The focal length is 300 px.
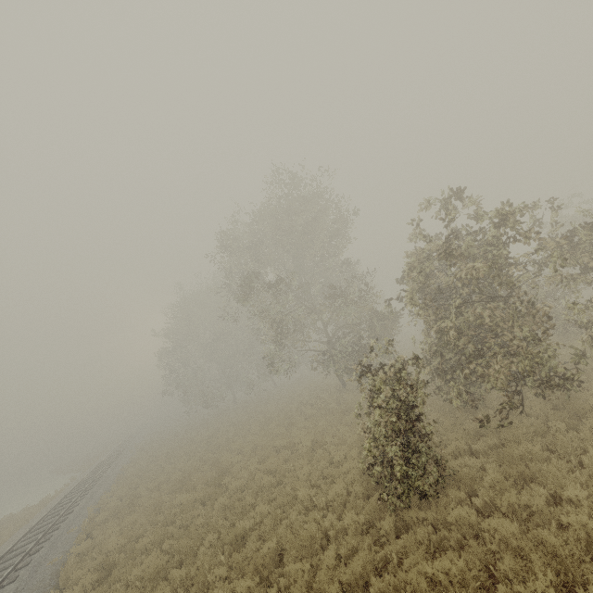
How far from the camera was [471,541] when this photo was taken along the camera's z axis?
5582 millimetres

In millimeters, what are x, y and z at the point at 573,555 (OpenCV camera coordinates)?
(4715, 4415, 5055)

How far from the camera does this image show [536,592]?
4.15 m

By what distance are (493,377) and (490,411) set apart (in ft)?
9.87

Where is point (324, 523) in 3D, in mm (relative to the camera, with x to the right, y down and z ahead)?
(762, 6107, 7992)

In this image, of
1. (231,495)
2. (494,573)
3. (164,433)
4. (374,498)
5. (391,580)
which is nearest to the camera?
(494,573)

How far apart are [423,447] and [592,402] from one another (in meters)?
5.68

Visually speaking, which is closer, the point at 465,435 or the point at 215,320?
the point at 465,435

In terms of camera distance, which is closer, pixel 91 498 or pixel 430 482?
pixel 430 482

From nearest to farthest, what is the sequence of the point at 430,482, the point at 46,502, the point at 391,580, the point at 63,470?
the point at 391,580 → the point at 430,482 → the point at 46,502 → the point at 63,470

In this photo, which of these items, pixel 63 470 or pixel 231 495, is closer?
pixel 231 495

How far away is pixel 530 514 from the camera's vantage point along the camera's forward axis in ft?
19.6

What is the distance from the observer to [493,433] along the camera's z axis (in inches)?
362

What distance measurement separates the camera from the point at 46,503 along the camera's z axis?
2408cm

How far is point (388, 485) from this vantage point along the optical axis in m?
7.53

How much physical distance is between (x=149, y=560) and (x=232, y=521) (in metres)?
2.60

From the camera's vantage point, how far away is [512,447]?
7895mm

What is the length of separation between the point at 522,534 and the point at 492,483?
1.80 metres

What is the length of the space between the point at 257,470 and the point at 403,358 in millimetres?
9493

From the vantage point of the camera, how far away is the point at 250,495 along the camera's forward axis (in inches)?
438

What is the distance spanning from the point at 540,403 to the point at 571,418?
1.12m

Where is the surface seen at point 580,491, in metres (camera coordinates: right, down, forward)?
(5.70, 3.91, 5.95)
